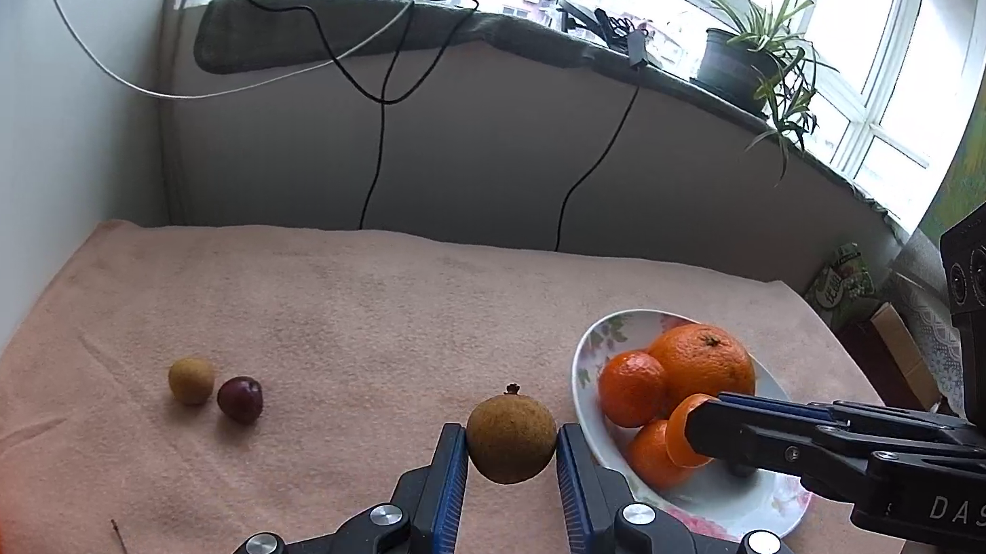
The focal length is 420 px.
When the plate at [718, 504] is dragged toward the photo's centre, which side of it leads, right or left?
Left.
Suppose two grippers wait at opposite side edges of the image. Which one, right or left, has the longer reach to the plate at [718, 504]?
Left.
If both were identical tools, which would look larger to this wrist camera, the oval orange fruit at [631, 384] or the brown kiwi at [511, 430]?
The brown kiwi.
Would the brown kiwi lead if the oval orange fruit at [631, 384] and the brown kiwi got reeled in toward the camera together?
Yes.
